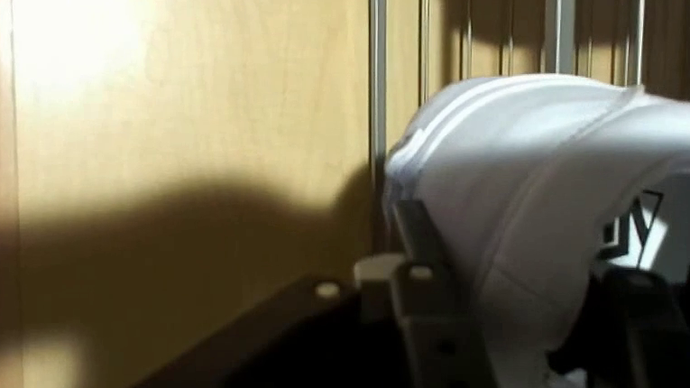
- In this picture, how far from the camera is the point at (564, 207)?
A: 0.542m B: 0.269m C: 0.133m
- C
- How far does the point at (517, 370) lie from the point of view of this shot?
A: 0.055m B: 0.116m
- B
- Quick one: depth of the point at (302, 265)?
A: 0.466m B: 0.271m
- A
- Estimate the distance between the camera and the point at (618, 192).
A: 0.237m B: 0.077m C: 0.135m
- C
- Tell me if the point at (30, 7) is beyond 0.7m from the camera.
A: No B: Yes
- A
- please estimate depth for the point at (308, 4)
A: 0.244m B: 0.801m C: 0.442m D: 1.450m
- C
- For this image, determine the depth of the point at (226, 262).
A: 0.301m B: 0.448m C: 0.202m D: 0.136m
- B
